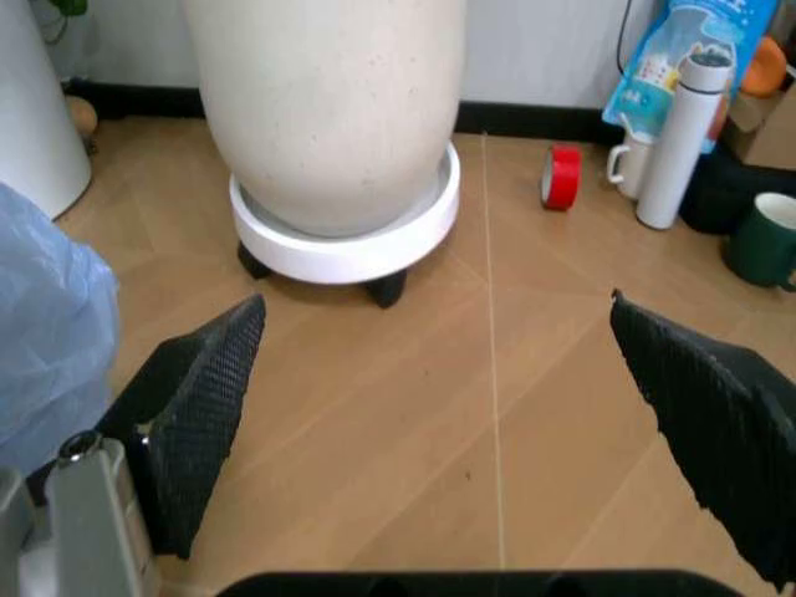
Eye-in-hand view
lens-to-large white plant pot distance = 18.2 inches
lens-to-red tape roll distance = 29.2 inches
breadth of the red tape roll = 2.6 inches
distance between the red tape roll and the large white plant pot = 18.7 inches
